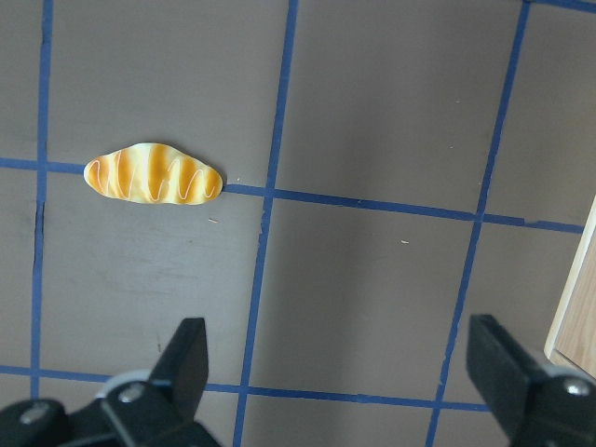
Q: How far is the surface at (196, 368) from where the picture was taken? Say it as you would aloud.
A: One hundred twenty-nine millimetres
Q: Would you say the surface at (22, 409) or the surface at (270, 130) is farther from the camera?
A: The surface at (270, 130)
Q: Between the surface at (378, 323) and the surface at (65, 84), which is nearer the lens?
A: The surface at (65, 84)
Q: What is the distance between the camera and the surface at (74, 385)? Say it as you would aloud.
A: Five hundred eight millimetres
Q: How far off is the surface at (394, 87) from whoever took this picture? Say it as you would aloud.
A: Four hundred sixty-four millimetres
